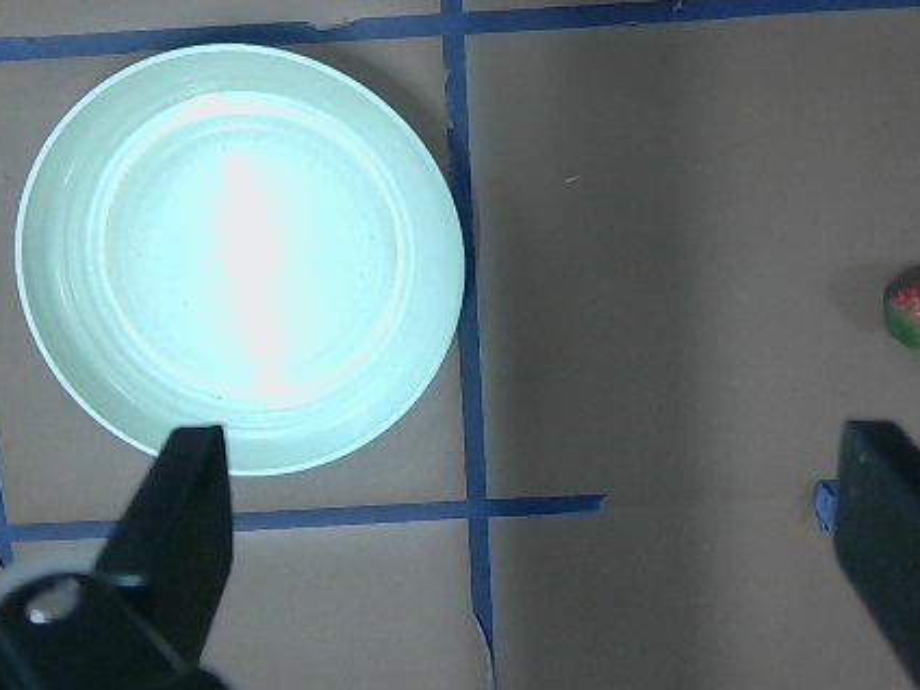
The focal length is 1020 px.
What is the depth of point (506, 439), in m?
0.494
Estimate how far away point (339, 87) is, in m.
0.437
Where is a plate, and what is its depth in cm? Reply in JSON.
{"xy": [239, 257], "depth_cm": 46.7}
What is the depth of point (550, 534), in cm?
50.6
